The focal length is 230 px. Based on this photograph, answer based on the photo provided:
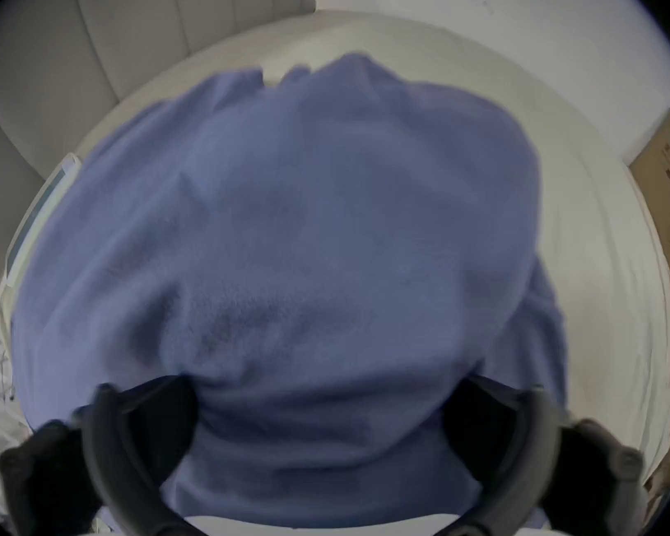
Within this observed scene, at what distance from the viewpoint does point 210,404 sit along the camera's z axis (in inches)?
2.75

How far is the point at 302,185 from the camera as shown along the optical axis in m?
0.095

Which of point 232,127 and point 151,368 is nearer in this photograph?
point 151,368

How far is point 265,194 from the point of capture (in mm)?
93

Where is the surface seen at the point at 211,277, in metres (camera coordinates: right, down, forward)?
(-0.047, 0.004, 0.081)

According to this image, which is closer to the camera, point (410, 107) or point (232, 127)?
point (232, 127)

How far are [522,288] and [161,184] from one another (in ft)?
0.619

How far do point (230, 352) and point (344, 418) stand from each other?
1.83 inches

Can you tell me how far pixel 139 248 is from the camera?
8.4cm

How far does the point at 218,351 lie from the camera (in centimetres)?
7.5

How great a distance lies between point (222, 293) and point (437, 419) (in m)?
0.095

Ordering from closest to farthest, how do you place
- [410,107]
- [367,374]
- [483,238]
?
1. [367,374]
2. [483,238]
3. [410,107]

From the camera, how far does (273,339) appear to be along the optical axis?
0.252 feet

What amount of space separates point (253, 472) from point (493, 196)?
166 mm

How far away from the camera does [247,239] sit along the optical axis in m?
0.087

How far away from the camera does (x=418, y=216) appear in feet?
0.308

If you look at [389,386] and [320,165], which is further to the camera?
[320,165]

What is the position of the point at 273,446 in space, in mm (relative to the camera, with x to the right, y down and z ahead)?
(-21, 65, 67)

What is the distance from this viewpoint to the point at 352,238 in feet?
0.289

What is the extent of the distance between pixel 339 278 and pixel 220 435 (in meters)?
0.077

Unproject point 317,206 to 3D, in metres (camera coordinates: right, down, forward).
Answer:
(-0.007, -0.025, 0.092)

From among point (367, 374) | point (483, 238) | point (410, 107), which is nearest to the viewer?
point (367, 374)

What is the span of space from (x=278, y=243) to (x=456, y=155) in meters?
0.108
